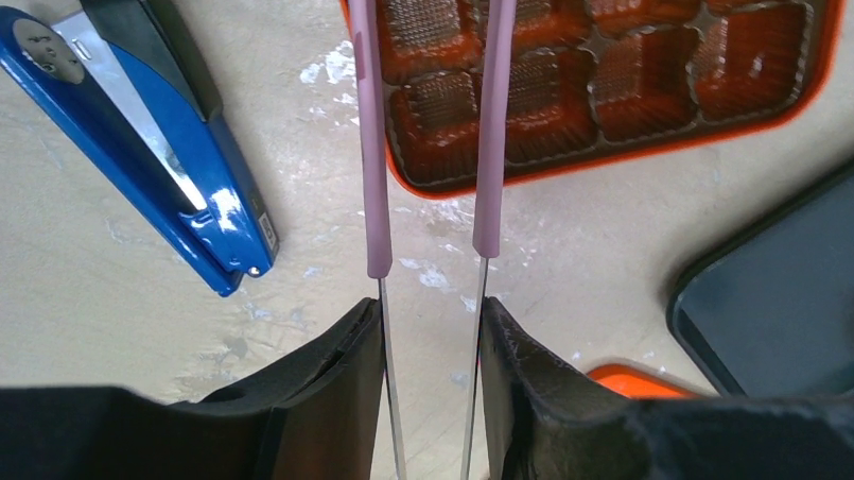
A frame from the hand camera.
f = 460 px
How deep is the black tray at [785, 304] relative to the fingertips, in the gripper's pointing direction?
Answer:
Approx. 0.093 m.
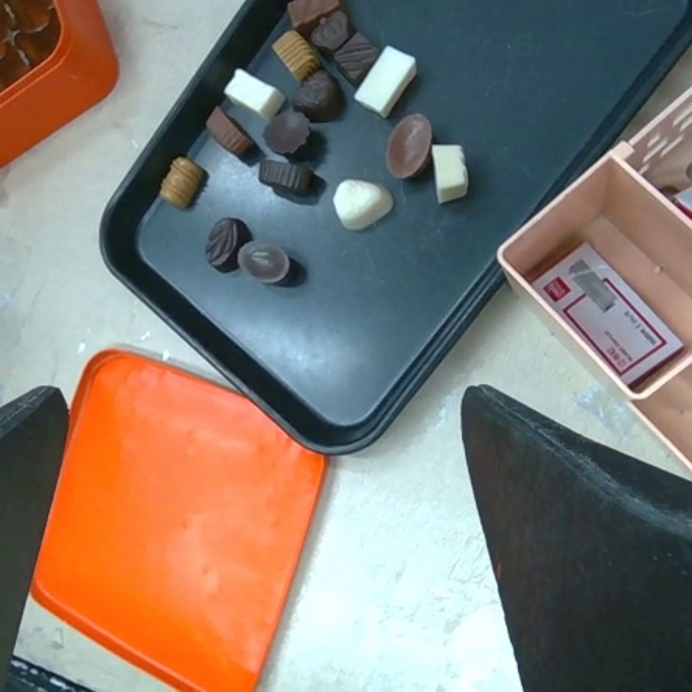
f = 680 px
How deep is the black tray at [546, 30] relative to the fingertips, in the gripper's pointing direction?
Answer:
Approx. 0.290 m.
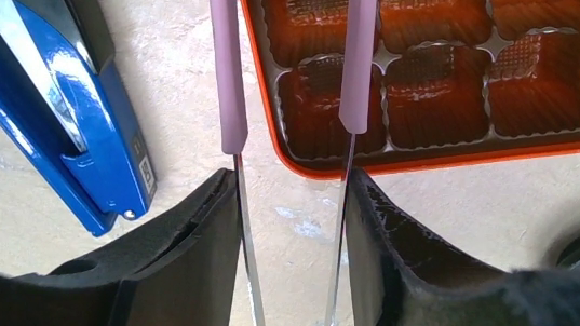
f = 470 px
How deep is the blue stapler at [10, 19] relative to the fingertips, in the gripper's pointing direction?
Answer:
Approx. 0.079 m.
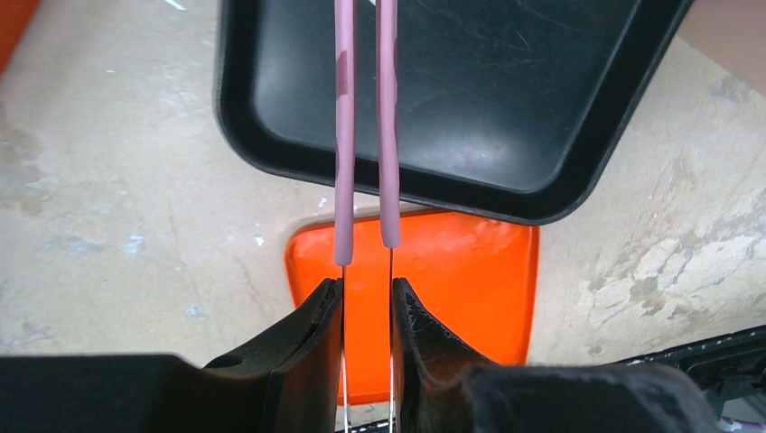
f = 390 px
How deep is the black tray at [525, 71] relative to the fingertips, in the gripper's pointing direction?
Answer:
Approx. 0.149 m.
